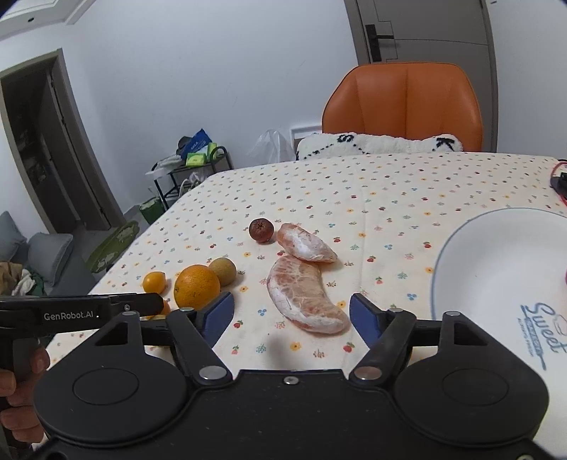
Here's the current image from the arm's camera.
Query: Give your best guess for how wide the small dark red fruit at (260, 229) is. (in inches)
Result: ~1.0 in.
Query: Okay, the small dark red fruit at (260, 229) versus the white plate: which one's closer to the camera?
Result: The white plate.
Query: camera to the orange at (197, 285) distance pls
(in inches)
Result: ~7.7 in.
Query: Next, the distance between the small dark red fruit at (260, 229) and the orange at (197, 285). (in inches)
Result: ~3.9 in.
